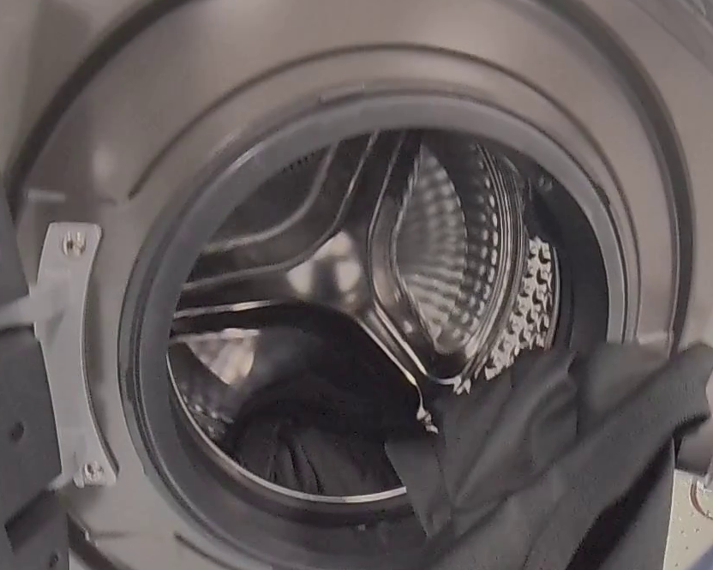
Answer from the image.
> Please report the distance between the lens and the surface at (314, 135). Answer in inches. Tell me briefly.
The depth of the surface at (314, 135) is 8.0in.
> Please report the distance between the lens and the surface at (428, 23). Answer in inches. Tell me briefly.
The depth of the surface at (428, 23) is 8.2in.
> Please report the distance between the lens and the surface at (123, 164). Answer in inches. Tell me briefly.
The depth of the surface at (123, 164) is 7.6in.
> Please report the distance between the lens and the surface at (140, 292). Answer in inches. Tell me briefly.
The depth of the surface at (140, 292) is 8.1in.
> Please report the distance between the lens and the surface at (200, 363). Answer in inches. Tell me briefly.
The depth of the surface at (200, 363) is 21.0in.
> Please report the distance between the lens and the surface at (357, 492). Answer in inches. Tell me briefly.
The depth of the surface at (357, 492) is 17.8in.
